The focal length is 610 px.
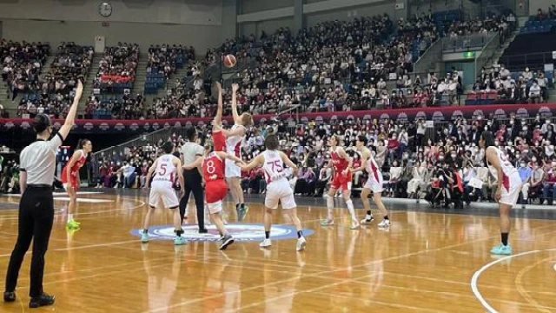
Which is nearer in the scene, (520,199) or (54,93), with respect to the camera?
(520,199)

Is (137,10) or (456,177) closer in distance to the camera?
(456,177)

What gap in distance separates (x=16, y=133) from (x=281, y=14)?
19442 millimetres

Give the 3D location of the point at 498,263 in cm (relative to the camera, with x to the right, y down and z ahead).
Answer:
(311, 152, 862)

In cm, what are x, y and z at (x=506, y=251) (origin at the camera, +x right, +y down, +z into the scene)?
(355, 147, 946)

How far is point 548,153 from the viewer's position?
19.9 meters

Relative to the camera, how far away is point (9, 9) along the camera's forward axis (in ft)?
140

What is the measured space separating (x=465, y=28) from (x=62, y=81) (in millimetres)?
24616

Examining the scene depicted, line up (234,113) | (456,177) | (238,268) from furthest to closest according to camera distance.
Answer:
(456,177), (234,113), (238,268)

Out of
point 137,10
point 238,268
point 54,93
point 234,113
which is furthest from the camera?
point 137,10

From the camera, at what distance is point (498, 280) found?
7.43 m

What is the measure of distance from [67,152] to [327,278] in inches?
1246

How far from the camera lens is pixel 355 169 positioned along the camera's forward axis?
13430mm

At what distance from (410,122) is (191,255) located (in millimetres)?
17315

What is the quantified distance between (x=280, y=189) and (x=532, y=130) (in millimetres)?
14882

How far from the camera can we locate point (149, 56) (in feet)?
143

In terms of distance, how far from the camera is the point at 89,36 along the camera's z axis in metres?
44.5

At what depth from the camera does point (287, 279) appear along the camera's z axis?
24.3 ft

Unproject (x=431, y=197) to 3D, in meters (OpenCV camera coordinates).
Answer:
(4.92, 1.32, 19.56)

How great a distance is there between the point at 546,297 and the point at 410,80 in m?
22.9

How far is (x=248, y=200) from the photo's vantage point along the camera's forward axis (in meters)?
21.7

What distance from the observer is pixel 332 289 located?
6.85 metres

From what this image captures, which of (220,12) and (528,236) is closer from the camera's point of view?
(528,236)
